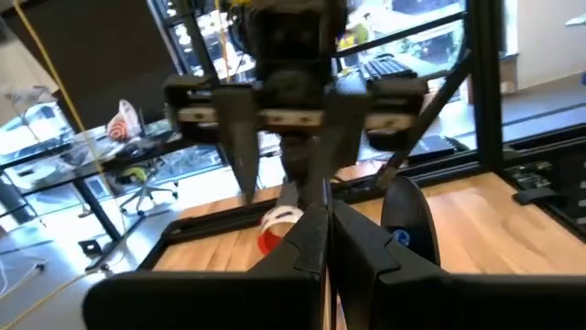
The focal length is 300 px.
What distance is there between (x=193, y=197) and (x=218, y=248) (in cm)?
264.3

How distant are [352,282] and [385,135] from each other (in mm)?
179

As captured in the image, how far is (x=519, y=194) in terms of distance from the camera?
1.569ft

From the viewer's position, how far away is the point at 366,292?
0.207ft

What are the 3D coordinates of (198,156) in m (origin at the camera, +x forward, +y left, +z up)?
(3.587, 1.182, 0.141)

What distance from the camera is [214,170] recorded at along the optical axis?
12.008 feet

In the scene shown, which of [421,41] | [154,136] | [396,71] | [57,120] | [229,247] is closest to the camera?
[229,247]

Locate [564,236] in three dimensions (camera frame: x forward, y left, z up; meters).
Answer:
(0.390, -0.358, -0.092)

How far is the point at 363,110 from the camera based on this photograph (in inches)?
7.56

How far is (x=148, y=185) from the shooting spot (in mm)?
3242

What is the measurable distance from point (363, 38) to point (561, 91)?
1840 mm

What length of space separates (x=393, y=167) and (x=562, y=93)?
3.055 meters

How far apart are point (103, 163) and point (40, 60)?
66.72 inches

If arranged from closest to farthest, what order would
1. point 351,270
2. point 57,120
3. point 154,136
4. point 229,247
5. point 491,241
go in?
point 351,270, point 491,241, point 229,247, point 154,136, point 57,120

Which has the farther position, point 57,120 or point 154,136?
point 57,120

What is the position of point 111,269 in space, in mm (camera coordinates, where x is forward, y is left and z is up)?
(2325, 1463, -801)

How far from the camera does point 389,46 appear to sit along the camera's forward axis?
109.36 inches

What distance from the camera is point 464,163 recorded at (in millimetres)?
595

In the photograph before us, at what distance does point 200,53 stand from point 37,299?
253.3 centimetres

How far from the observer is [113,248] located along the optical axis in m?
2.626

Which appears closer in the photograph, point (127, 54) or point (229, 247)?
point (229, 247)

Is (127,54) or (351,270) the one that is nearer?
(351,270)

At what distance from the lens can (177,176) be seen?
360.6 centimetres
